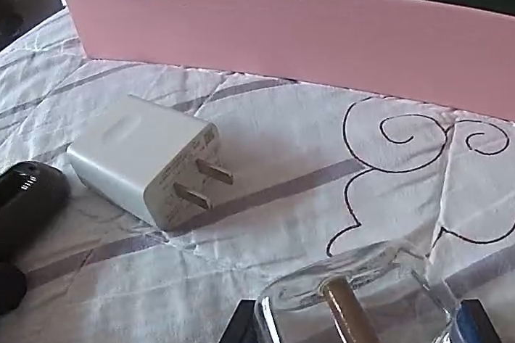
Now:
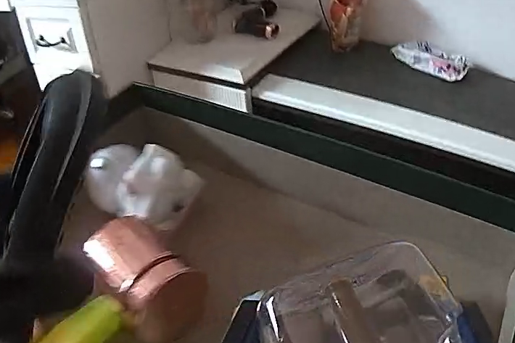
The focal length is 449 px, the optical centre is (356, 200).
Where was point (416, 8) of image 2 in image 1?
out of view
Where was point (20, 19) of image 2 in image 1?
out of view
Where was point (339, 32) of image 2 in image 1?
out of view
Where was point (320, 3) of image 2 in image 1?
out of view
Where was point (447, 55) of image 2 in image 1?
out of view
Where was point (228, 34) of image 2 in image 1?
out of view
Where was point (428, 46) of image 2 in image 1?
out of view
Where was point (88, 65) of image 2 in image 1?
out of view
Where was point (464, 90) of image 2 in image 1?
out of view
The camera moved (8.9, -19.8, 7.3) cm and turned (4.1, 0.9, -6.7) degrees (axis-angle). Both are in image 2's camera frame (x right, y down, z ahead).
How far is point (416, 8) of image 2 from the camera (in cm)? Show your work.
Match in image 1: out of view, so can't triangulate
Depth: about 106.1 cm
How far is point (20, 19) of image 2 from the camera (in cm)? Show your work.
Match in image 1: out of view, so can't triangulate
Depth: about 79.7 cm
